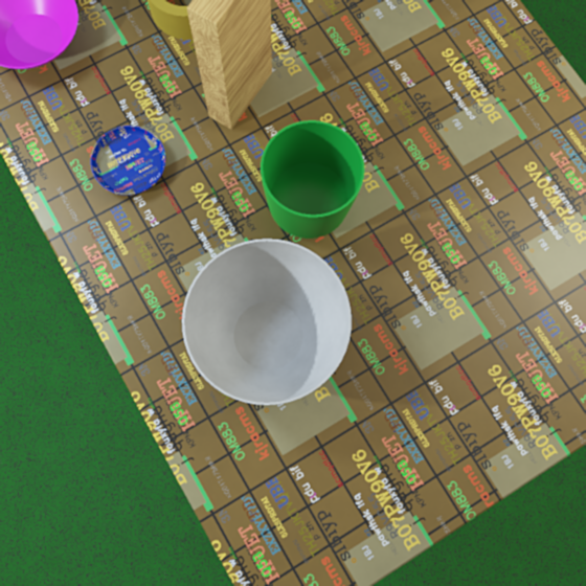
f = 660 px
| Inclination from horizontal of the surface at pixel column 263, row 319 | 0 deg |
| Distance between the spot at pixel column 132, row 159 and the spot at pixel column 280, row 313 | 26.3 centimeters |
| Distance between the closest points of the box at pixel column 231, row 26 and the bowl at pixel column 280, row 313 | 17.8 centimeters |
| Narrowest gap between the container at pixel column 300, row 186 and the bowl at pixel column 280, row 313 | 3.2 centimeters |
